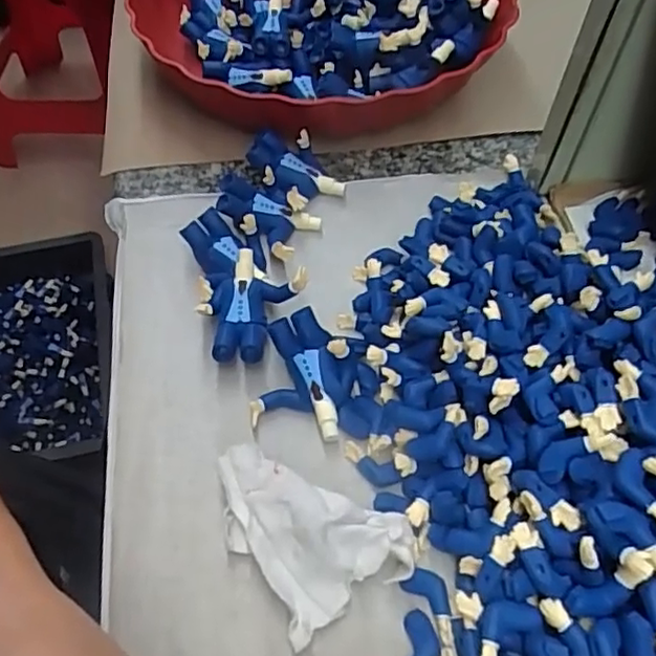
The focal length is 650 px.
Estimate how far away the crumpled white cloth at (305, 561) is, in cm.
25.4
